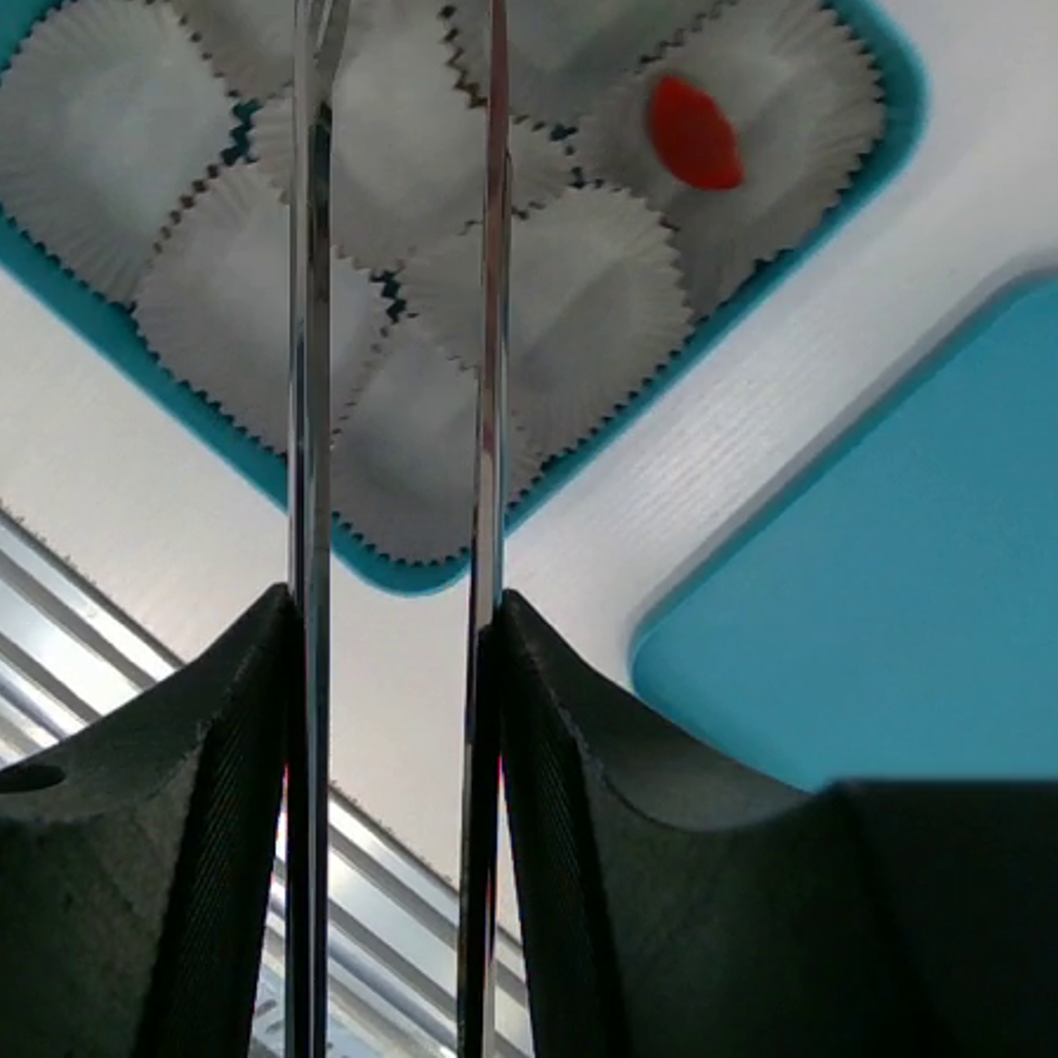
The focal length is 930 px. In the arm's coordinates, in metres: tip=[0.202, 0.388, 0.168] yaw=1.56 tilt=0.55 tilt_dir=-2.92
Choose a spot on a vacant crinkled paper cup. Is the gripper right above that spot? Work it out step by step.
Vacant crinkled paper cup: pixel (107, 114)
Where the gripper would land: (469, 399)
Gap right in the image ≈ -0.109 m
Gap up in the image ≈ 0.082 m
Image right, in the arm's axes = (cos(yaw), sin(yaw)) = (cos(1.56), sin(1.56)) = (0.011, 1.000)
Image up, in the arm's axes = (-sin(yaw), cos(yaw)) = (-1.000, 0.011)
Move = gap right × image right + gap up × image up = -0.109 × (0.011, 1.000) + 0.082 × (-1.000, 0.011) = (-0.083, -0.108) m
Goal = tip + move = (0.202, 0.388) + (-0.083, -0.108) = (0.119, 0.280) m
Length of the move = √((-0.083)² + (-0.108)²) = 0.136 m
Lined up (within 0.02 m)? 0.136 ≥ 0.02, so no
